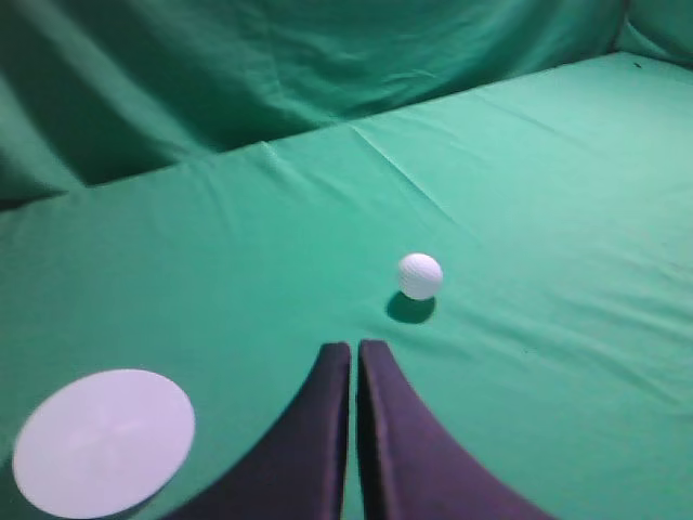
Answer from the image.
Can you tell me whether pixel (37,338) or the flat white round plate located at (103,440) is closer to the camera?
the flat white round plate located at (103,440)
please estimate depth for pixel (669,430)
~36.0 centimetres
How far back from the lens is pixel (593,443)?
~35.7 centimetres
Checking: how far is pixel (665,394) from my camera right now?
~38.2 centimetres
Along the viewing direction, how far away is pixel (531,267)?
~50.5 centimetres
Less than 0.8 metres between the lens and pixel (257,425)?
yep
